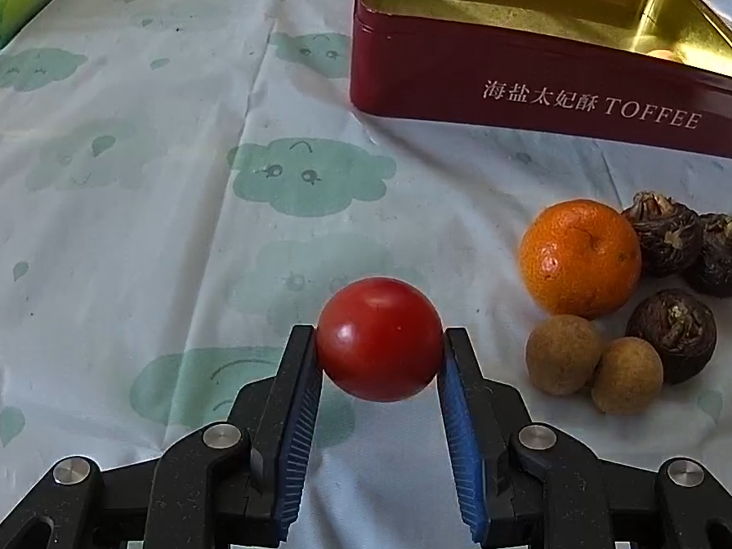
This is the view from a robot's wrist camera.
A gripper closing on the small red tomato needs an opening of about 1.1 inches.
